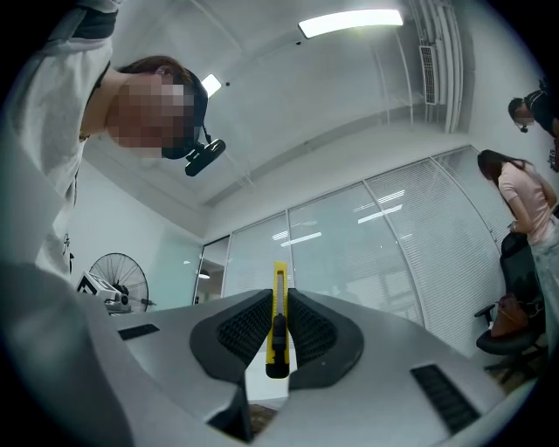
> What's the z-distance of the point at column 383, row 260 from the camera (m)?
The depth is 0.97m.
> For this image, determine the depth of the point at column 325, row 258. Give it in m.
Looks like 1.26m.
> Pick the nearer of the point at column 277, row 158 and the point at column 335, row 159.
The point at column 335, row 159 sits closer.
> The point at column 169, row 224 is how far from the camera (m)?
About 2.02m.
